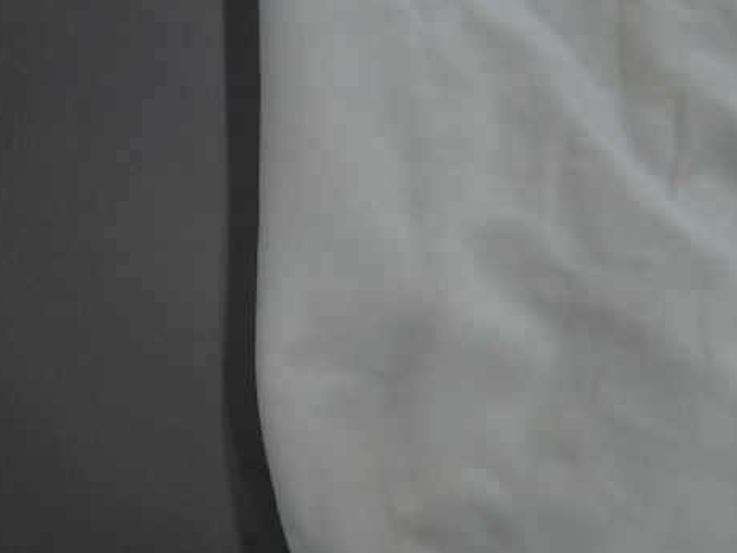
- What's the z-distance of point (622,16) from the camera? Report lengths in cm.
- Roughly 18.6 cm.
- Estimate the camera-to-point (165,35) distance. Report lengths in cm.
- Roughly 16.7 cm.
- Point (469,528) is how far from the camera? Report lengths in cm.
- Roughly 15.3 cm.
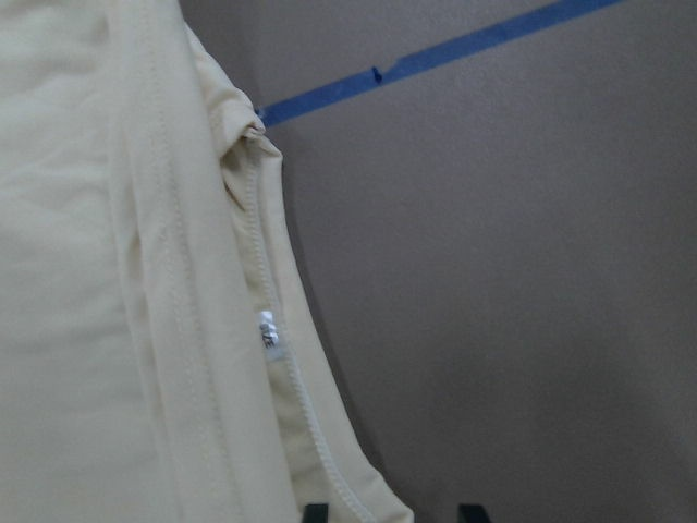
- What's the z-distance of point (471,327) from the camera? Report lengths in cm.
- Roughly 19.3 cm.
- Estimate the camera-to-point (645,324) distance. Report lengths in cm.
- Roughly 18.4 cm.
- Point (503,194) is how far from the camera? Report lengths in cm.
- Roughly 20.2 cm.
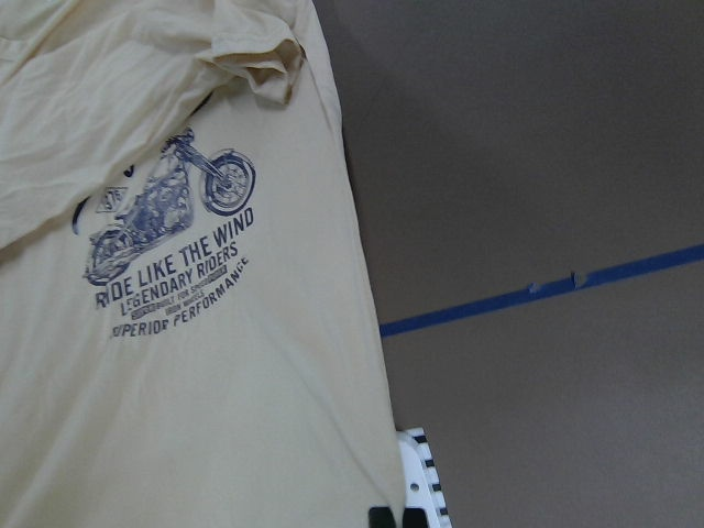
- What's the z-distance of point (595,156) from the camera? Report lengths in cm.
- Roughly 34.9 cm.
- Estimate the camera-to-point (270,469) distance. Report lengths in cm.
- Roughly 36.6 cm.
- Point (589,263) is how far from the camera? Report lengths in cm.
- Roughly 35.5 cm.
